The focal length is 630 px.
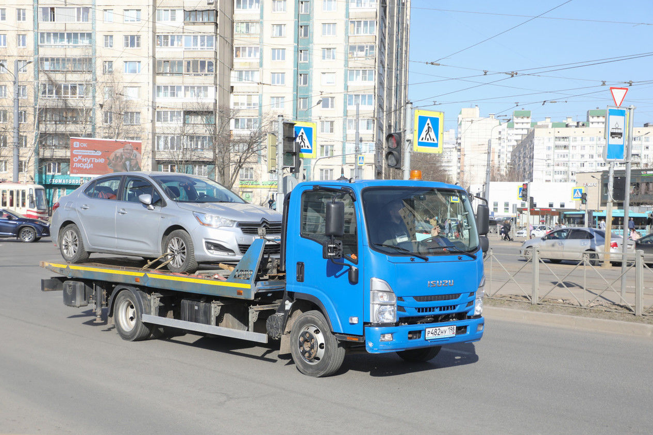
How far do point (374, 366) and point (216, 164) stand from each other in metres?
55.2

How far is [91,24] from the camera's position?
207ft

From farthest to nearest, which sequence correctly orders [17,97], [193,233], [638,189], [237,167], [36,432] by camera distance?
[638,189] > [237,167] > [17,97] > [193,233] > [36,432]

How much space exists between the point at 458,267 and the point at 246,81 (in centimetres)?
6371

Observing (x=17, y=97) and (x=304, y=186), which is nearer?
(x=304, y=186)

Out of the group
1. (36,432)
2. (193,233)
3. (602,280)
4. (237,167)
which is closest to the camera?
(36,432)

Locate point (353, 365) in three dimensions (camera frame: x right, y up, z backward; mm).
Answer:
(329, -1822, -7712)

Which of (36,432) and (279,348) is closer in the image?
(36,432)

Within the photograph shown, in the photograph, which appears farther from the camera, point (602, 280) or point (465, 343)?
point (602, 280)

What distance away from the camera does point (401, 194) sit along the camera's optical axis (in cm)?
684

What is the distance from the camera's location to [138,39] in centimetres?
6289

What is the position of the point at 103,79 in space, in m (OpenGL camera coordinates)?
(-22.48, 13.96, -63.27)

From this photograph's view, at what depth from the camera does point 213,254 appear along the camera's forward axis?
8273mm

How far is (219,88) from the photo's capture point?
63.9 meters

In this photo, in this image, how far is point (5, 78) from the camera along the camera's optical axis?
210 feet

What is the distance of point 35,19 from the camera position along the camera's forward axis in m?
63.4

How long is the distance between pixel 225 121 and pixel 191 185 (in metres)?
54.6

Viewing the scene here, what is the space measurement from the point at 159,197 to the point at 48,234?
24067 mm

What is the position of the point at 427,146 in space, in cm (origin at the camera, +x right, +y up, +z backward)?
(225, 159, -1405)

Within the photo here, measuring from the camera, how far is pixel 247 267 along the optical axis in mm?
7383

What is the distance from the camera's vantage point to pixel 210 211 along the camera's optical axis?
8.46 m

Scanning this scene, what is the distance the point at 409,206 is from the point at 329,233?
102 cm

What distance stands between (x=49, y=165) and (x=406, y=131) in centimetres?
5940
